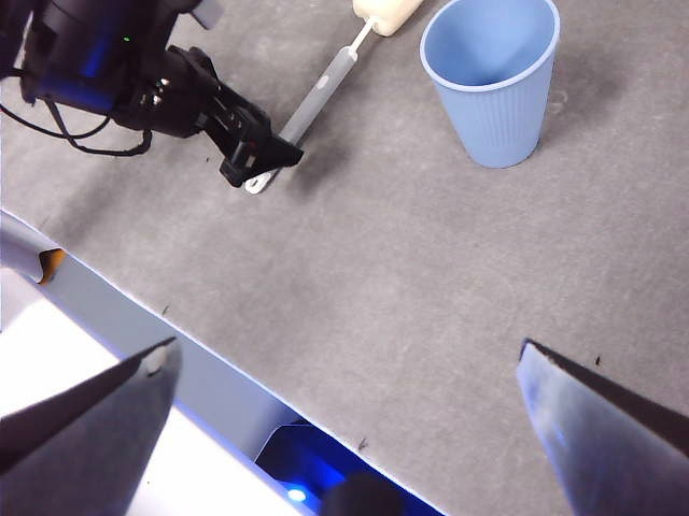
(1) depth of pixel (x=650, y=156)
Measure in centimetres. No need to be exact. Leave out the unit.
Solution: 34
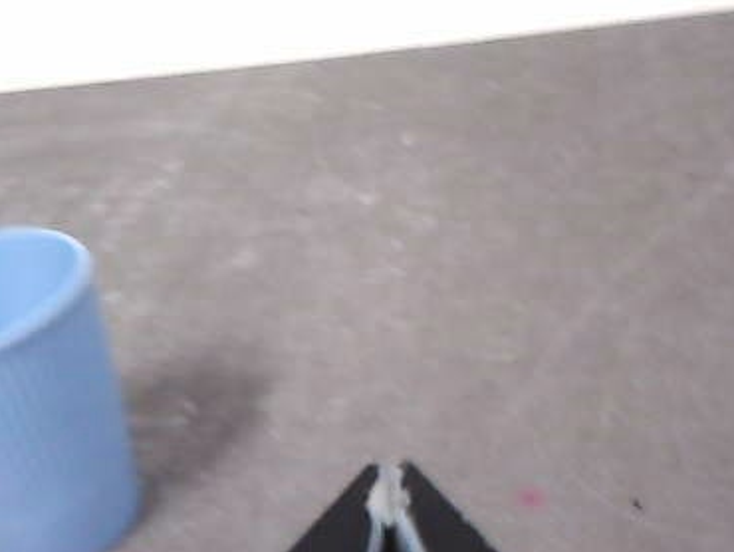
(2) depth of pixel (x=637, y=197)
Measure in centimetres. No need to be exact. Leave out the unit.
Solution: 48
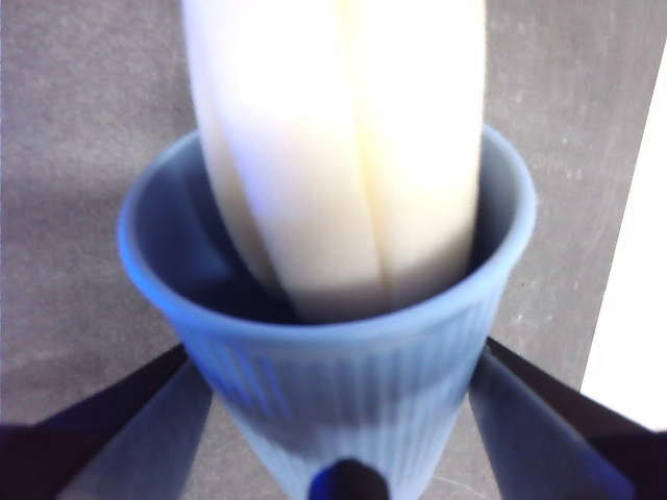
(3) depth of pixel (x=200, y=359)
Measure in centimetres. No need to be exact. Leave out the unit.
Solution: 8
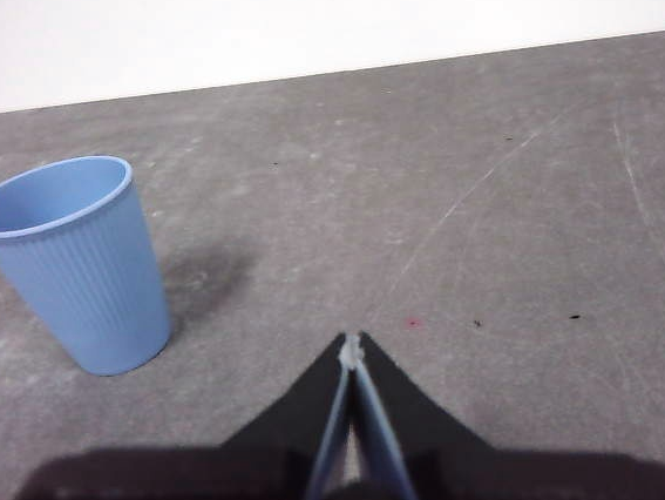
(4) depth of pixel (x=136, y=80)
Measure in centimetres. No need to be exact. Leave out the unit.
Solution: 77
